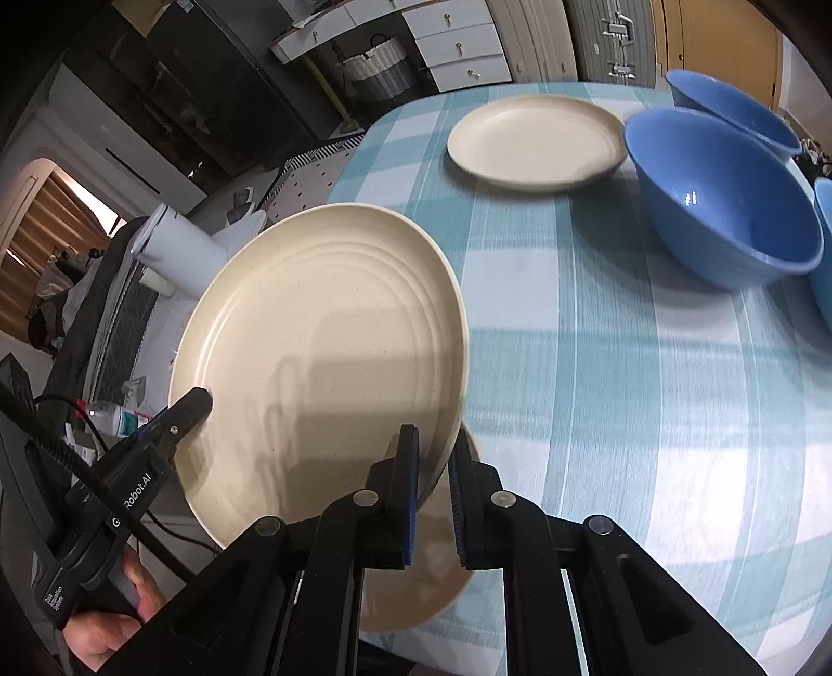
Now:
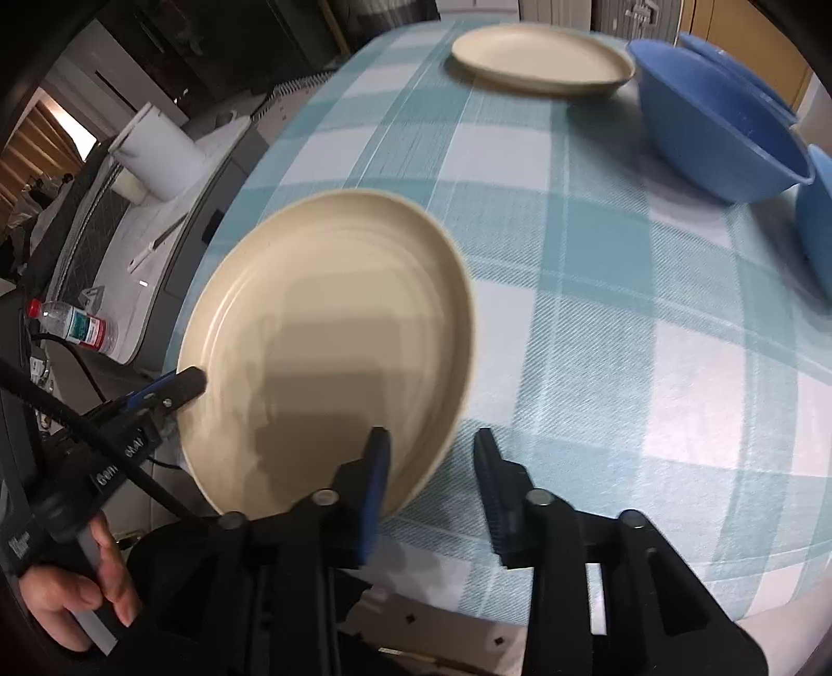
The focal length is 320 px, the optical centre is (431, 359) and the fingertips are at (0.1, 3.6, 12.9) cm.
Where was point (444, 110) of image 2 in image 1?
[451, 231]
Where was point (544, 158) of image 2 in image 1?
[553, 285]
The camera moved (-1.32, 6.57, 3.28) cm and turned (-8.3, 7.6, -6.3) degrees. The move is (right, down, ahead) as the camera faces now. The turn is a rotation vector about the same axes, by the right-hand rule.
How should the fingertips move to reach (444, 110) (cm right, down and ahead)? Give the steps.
Same point in image 1: (451, 231)
Lens distortion: too large to triangulate
Depth ≈ 21.2 cm
Right of the camera ≈ 1.2 cm
Down from the camera ≈ -21.4 cm
Offset = (right, down, depth) − fingertips = (1.2, -21.4, 21.2) − (0.1, 3.6, 12.9) = (1.1, -25.0, 8.3) cm
Would closing now pinch that exact spot? no
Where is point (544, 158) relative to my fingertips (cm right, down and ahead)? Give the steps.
Same point in image 1: (553, 285)
Lens distortion: too large to triangulate
Depth ≈ 18.1 cm
Right of the camera ≈ 7.9 cm
Down from the camera ≈ -14.1 cm
Offset = (right, down, depth) − fingertips = (7.9, -14.1, 18.1) − (0.1, 3.6, 12.9) = (7.8, -17.7, 5.2) cm
Would closing now pinch that exact spot? no
